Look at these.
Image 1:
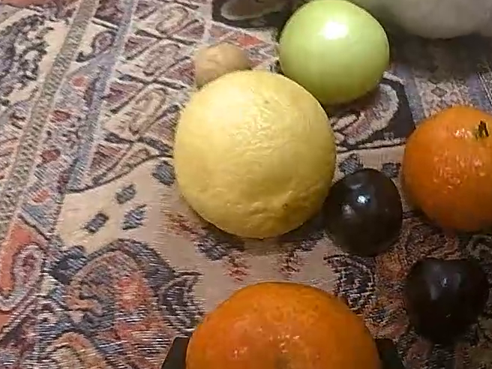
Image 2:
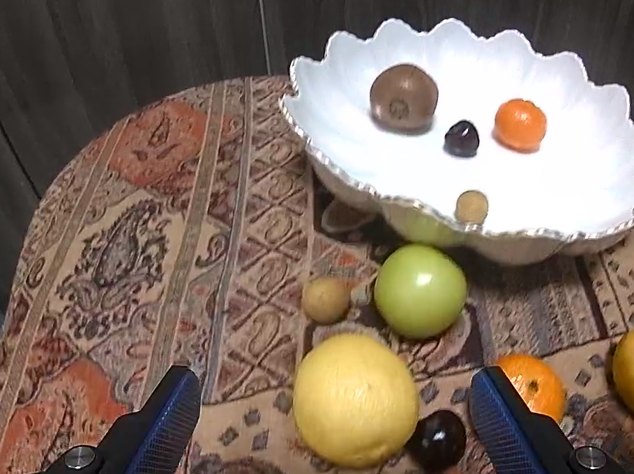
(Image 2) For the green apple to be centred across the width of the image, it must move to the left.
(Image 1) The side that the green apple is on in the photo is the right.
